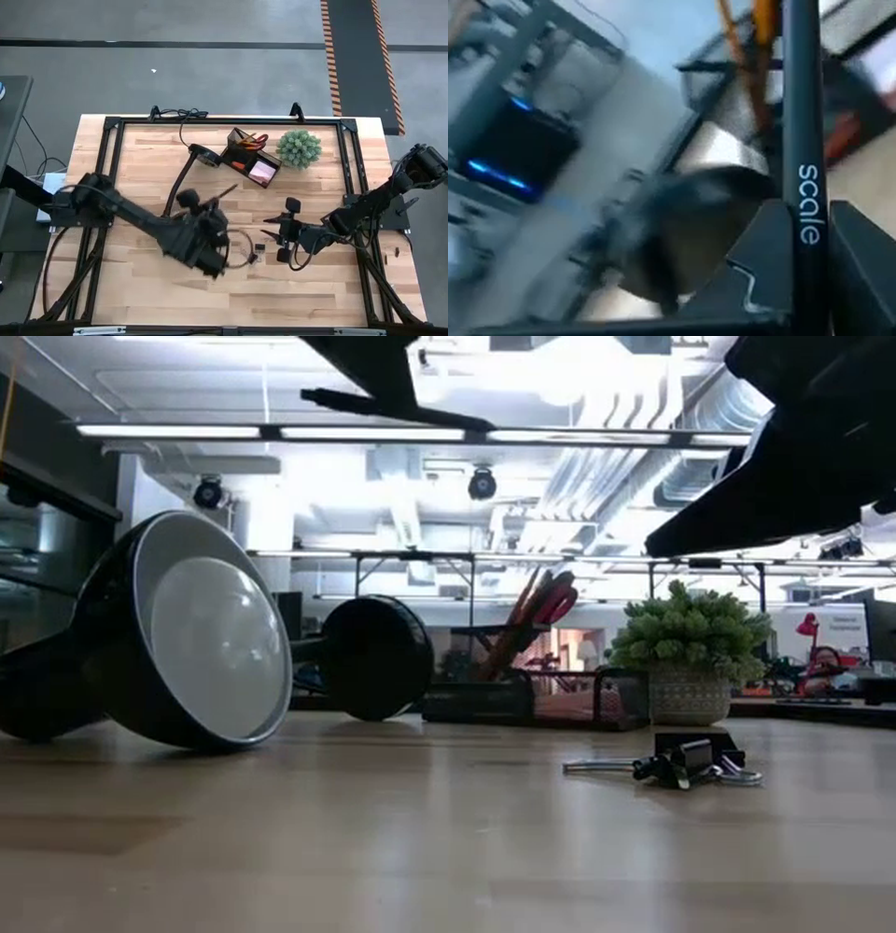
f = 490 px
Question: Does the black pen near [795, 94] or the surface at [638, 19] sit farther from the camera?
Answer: The more distant is the surface at [638, 19].

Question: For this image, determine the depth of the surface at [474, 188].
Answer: I'd estimate 10.5 feet.

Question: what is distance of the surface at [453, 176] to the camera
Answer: Around 10.3 feet.

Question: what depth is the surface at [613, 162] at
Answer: Estimated at 8.6 feet.

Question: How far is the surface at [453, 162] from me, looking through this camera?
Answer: Maybe 10.1 feet.

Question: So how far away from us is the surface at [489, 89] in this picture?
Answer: It's about 9.6 feet away.

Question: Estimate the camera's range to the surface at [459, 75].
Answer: 10.1 feet, roughly.

